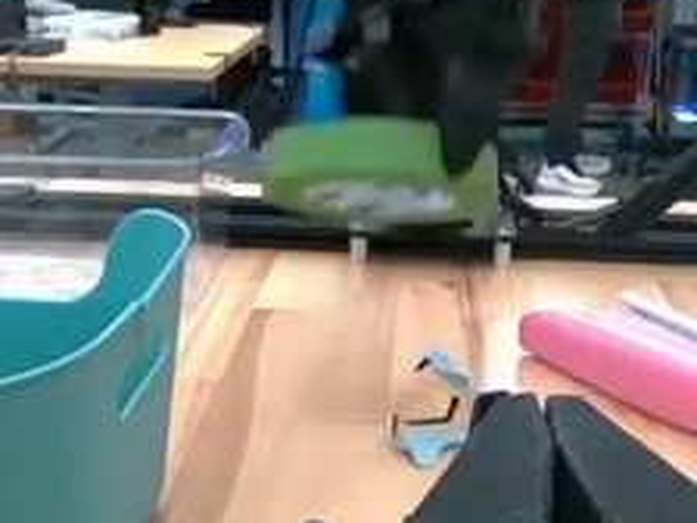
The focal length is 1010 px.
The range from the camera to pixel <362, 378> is 565 mm.
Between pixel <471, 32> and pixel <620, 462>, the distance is 395 mm.
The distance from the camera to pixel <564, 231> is 762 mm.
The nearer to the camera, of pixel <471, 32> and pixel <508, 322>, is pixel <471, 32>.
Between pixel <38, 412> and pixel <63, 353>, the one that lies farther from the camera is pixel <63, 353>.
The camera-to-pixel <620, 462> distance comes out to 84 mm.
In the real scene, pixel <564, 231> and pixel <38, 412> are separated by 539 mm, point to point.
